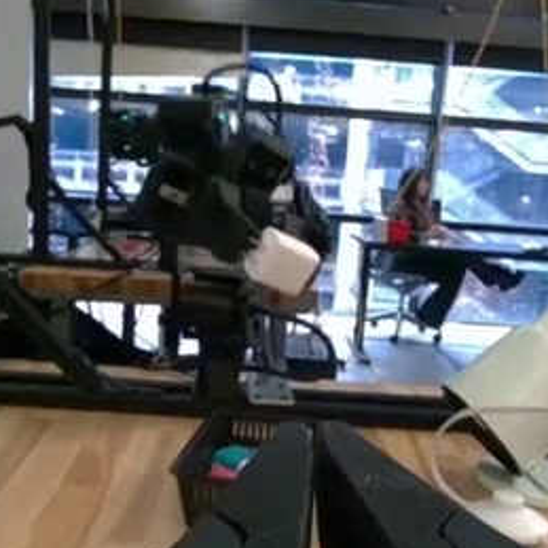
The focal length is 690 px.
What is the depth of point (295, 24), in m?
3.839
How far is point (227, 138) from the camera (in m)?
0.611
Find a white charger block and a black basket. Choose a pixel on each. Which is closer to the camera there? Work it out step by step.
White charger block: pixel (284, 261), depth ≈ 57.0 cm
Black basket: pixel (227, 430), depth ≈ 63.7 cm
Compare the depths: 57.0 < 63.7
Closer to the camera: white charger block
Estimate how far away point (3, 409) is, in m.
0.758
